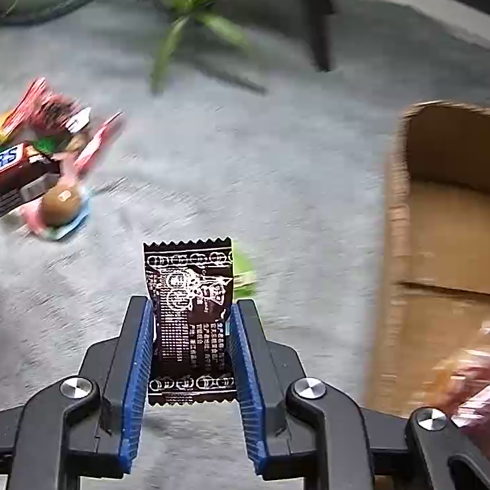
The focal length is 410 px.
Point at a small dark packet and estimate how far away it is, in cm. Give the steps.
Pixel: (189, 277)
Edges: (187, 242), (192, 403)
Size in the image = √((192 − 187)² + (403 − 242)²) = 161 px
Real size ≈ 5.1 cm
Depth = focal length × real size / size in the image = 410 × 5.1 / 161 = 13.0 cm
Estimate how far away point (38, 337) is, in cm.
21.7
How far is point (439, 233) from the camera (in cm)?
21.4
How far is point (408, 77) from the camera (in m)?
0.293
